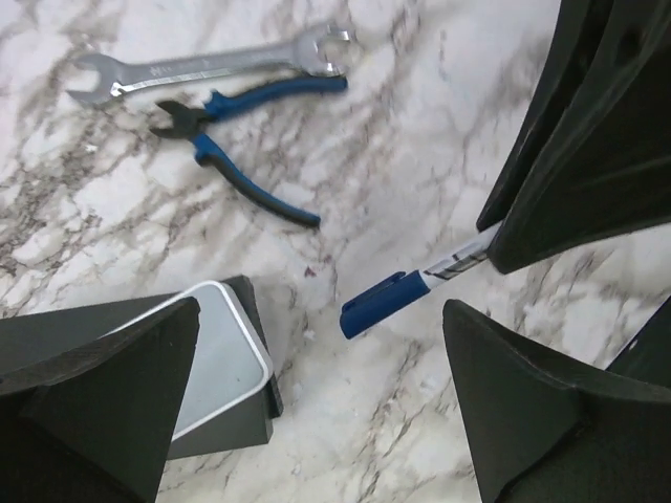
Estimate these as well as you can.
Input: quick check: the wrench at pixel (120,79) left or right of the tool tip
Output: Left
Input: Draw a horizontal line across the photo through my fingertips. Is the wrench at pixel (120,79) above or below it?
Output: Above
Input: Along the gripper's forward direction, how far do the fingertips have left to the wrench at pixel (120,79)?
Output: About 23.2 cm
